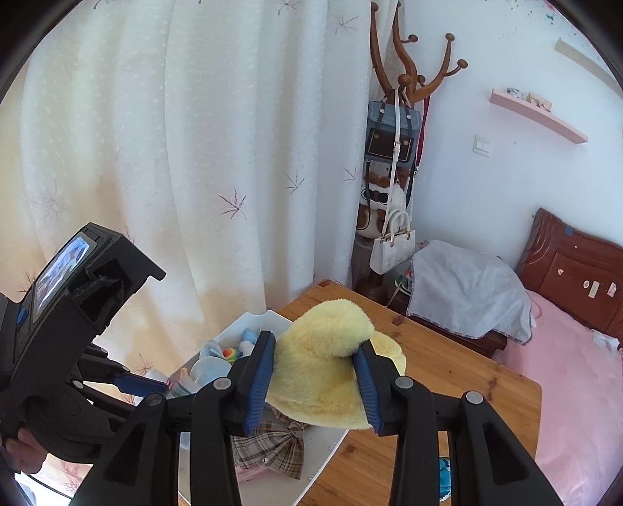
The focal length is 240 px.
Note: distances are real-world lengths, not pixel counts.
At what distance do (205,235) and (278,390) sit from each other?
0.30m

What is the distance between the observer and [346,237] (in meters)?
0.60

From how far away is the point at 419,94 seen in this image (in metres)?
0.64

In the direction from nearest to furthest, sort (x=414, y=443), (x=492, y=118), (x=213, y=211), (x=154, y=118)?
(x=414, y=443) < (x=154, y=118) < (x=213, y=211) < (x=492, y=118)

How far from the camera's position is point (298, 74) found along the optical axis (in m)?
0.31

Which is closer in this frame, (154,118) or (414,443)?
(414,443)

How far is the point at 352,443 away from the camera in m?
0.28

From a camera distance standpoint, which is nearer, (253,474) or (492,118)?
(253,474)

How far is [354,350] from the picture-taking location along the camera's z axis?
0.336ft

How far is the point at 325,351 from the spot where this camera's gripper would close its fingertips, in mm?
28

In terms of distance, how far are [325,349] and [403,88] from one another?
2.740 feet

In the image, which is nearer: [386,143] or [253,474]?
[253,474]

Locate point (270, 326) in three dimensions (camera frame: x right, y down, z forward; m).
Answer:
(-0.072, 0.090, 0.386)

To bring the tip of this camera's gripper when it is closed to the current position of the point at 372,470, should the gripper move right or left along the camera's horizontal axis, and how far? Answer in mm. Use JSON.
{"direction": "right", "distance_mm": 79}

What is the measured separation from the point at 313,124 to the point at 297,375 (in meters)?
0.41

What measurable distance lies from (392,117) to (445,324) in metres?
0.70

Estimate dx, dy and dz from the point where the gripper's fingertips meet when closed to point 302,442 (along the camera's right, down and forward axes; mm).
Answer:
(-18, 194, 136)

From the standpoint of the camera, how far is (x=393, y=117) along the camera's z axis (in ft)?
1.97

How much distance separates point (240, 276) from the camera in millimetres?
406

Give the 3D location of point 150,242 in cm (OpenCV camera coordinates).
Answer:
(-22.6, -4.1, 27.3)

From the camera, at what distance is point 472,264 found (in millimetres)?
780

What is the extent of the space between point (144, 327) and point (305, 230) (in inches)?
14.14

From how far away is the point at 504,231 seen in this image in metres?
0.83

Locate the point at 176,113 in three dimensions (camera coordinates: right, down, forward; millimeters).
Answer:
(-176, -203, 219)

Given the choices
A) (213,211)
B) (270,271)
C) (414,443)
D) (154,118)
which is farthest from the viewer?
(270,271)

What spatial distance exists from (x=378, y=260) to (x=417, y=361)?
1.534 ft

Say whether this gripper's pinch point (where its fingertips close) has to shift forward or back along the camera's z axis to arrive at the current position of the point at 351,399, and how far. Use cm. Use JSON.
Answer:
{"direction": "back", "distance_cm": 3.2}
